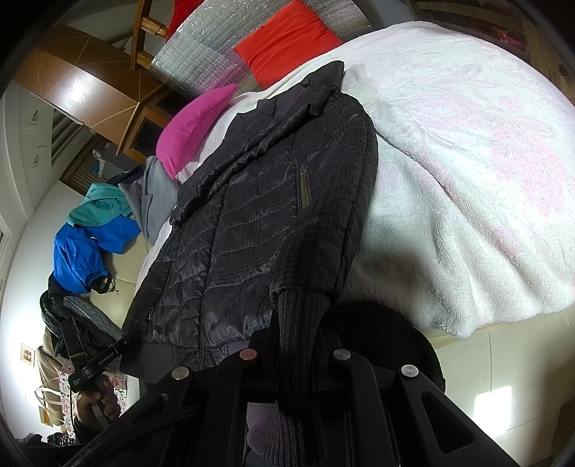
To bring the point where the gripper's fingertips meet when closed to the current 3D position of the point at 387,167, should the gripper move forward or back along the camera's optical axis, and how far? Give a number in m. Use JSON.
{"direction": "forward", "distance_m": 0.051}

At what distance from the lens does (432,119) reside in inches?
6.83

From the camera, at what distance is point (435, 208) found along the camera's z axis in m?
0.137

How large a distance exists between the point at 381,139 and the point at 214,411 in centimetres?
25.7

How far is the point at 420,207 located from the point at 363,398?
0.145 m

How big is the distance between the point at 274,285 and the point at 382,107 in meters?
0.281

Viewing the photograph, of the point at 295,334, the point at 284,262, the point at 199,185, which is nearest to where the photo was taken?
the point at 295,334

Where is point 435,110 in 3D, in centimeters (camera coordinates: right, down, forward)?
(16.7, -16.3, 17.4)

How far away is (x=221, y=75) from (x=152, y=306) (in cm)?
117.5

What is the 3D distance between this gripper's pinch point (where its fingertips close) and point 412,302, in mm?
88

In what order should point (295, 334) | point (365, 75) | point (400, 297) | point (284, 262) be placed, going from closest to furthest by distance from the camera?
point (295, 334), point (284, 262), point (400, 297), point (365, 75)

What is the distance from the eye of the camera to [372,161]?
0.169 m

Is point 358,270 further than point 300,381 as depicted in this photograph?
Yes

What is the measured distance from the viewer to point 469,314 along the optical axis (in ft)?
0.339

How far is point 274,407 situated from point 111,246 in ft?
3.168

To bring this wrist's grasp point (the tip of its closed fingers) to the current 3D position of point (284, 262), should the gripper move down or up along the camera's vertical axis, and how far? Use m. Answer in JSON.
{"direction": "up", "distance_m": 0.031}

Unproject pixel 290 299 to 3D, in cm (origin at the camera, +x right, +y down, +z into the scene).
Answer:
(0.0, 2.2, 9.9)

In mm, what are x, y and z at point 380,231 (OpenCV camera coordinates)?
(72, -16, 166)

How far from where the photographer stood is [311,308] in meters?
0.097

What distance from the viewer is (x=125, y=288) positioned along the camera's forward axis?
0.699m

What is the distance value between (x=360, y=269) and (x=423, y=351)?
80mm

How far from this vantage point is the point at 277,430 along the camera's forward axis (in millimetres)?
63

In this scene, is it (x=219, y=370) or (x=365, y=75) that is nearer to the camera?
(x=219, y=370)

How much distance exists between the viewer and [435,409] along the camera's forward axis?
0.046m

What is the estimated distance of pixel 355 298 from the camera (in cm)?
16.8

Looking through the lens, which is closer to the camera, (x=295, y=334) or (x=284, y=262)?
(x=295, y=334)

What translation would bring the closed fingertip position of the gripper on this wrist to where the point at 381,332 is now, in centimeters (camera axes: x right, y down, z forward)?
(6.0, 1.8, 0.3)
